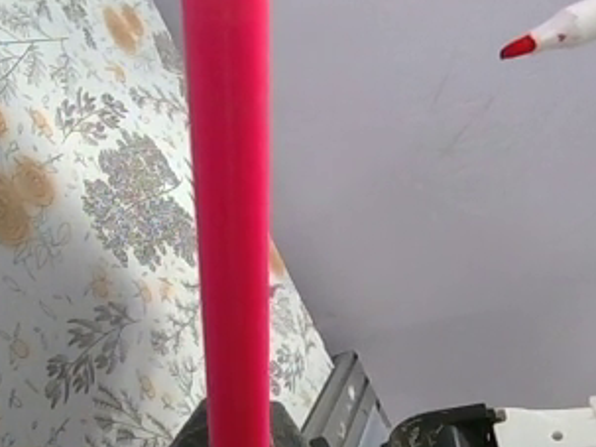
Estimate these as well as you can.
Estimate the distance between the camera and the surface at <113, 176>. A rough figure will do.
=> 506 millimetres
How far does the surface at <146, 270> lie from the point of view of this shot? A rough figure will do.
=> 490 millimetres
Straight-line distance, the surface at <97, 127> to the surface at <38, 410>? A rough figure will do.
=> 231 millimetres
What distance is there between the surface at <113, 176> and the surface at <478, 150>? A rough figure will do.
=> 374 millimetres
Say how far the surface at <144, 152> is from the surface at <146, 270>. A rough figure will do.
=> 114 millimetres
